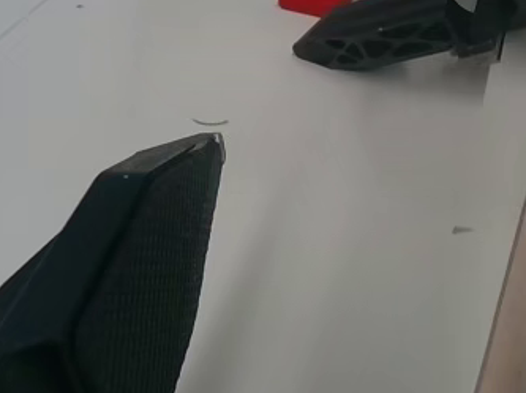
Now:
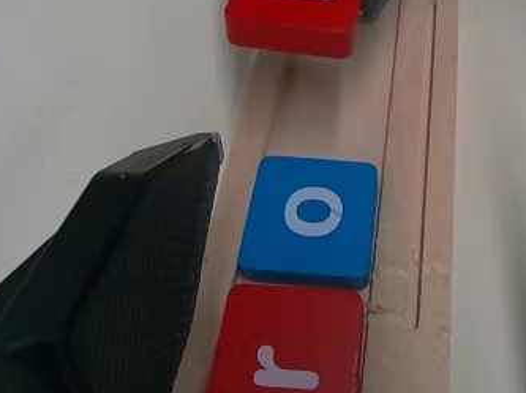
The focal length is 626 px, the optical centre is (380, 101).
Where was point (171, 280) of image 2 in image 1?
on the gripper
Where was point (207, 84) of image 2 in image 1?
[429, 344]
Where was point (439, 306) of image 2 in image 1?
out of view
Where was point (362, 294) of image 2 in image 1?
out of view
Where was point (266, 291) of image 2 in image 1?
out of view
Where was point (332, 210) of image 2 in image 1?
out of view
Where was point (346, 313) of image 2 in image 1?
out of view
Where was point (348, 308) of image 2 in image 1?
out of view
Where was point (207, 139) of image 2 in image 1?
on the gripper
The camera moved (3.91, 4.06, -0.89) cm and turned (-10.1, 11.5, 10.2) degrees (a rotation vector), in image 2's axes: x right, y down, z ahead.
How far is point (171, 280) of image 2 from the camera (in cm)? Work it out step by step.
Match in image 1: it moves with the camera, so can't triangulate
Depth by eye ≈ 8.2 cm
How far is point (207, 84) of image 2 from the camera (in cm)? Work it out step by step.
Match in image 1: (429, 344)
Lens distortion: small
With the camera's turn undone = (429, 344) rotated by (10.1, -11.5, -10.2) degrees = (335, 223)
Shift in y = 223 − 84 = 139 px
Pixels from centre = 223 − 101 = 122 px
Depth = (focal length × move down − pixels from centre × move ahead) ÷ shift = (626 × 4.06 − 122 × (-0.89)) ÷ 139 = (2541.56 − (-108.58)) ÷ 139 = 2650.14 ÷ 139 = 19.1 cm
